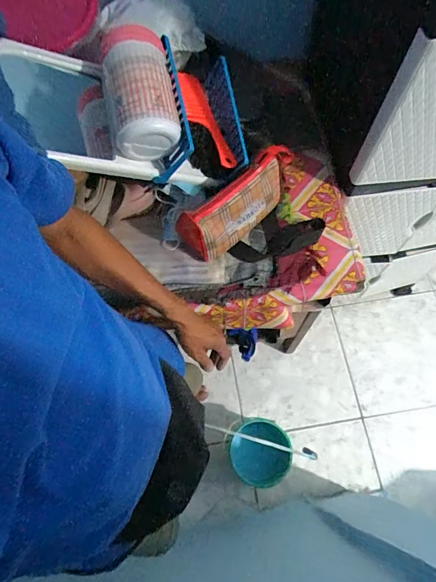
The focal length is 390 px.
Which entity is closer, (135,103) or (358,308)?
(135,103)

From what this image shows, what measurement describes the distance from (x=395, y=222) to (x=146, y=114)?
26.69 inches

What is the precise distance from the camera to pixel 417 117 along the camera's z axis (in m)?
0.62

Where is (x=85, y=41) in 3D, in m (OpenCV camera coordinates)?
(-0.241, -0.453, 0.703)

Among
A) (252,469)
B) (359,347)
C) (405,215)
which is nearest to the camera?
(405,215)

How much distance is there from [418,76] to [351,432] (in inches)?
43.97

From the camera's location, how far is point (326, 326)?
1453 millimetres

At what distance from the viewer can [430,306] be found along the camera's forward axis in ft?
4.89

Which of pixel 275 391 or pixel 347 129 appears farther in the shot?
pixel 275 391

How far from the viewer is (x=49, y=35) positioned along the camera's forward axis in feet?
2.35

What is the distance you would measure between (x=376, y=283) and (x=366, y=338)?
219 mm

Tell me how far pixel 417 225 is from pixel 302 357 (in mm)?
635

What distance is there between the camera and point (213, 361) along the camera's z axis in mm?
657

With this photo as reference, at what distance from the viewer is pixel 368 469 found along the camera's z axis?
4.161ft

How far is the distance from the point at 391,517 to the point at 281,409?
0.56 meters

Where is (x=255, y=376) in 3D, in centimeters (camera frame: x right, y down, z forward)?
(13.7, 31.0, 140.7)

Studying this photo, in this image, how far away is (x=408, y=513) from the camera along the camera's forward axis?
0.84 meters

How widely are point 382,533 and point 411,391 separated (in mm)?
728

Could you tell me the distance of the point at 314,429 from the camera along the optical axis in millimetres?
1331

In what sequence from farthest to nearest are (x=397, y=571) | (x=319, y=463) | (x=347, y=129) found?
(x=319, y=463) > (x=347, y=129) > (x=397, y=571)

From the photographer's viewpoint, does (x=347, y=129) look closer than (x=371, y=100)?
No

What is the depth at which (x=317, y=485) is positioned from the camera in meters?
1.26

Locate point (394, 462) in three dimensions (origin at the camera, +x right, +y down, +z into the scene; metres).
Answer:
(0.588, 0.572, 1.293)
